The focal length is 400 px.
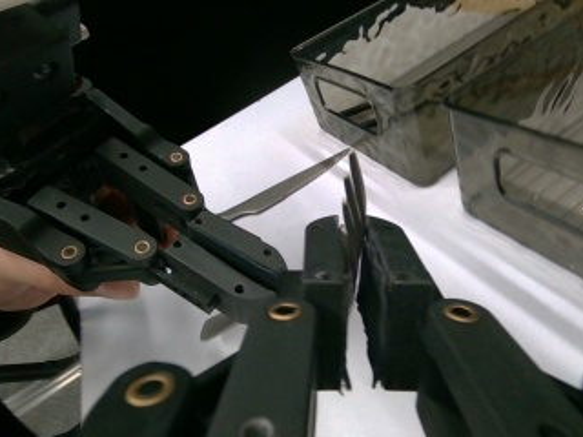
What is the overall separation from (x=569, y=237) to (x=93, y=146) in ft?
0.687

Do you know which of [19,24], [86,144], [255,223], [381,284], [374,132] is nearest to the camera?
[381,284]

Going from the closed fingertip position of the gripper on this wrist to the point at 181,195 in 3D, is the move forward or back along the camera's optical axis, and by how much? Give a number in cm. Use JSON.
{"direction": "forward", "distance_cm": 4.4}

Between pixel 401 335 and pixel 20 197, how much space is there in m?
0.144

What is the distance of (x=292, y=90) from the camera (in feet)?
1.563

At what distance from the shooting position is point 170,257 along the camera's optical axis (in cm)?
13.8

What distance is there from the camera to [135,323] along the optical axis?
29.0cm

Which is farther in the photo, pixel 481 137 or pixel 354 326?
pixel 354 326

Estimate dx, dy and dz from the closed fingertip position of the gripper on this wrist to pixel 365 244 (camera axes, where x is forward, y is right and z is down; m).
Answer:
(-0.019, 0.003, 0.000)

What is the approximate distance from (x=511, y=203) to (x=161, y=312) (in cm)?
23.6

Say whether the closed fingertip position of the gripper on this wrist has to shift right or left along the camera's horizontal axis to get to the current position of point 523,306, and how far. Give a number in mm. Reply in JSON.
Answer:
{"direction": "right", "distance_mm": 96}

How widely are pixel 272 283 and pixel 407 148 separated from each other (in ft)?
0.513

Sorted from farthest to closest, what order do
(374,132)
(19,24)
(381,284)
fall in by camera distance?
(374,132), (19,24), (381,284)

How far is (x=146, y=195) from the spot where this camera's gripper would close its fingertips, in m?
0.088

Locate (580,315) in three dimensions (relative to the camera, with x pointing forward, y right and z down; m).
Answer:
(0.169, 0.128, 0.043)

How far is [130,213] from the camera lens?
0.595 feet

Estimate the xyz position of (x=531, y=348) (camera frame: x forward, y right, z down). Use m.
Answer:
(0.169, 0.105, 0.057)

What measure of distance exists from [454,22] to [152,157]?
0.364 metres

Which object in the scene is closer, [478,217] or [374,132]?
[478,217]

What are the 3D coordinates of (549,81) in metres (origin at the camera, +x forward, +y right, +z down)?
(0.227, 0.153, -0.082)

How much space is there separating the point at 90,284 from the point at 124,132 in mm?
65

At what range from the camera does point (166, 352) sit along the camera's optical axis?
25.7 cm

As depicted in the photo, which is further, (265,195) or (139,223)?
(265,195)

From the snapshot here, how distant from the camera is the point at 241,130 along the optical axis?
453mm

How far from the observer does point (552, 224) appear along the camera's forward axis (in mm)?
176

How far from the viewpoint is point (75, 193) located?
0.546ft

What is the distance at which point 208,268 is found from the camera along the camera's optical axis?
0.136 m
